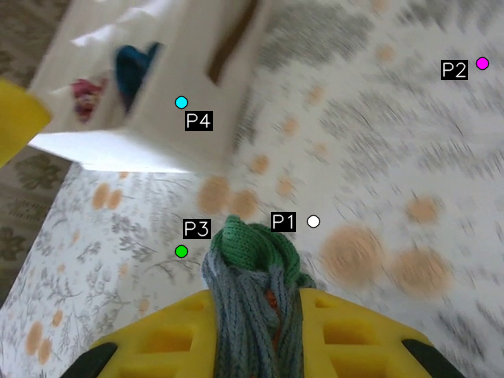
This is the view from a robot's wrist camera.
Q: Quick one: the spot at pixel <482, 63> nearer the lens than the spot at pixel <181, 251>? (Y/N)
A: Y.
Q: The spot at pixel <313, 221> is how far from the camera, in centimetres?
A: Close to 23.1 cm.
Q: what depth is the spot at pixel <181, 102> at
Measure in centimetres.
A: I'd estimate 24.5 cm.
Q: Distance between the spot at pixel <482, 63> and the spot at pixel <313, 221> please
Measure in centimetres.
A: Close to 15.4 cm.
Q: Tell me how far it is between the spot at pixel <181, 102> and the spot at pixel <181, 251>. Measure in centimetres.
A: It comes to 14.1 cm.
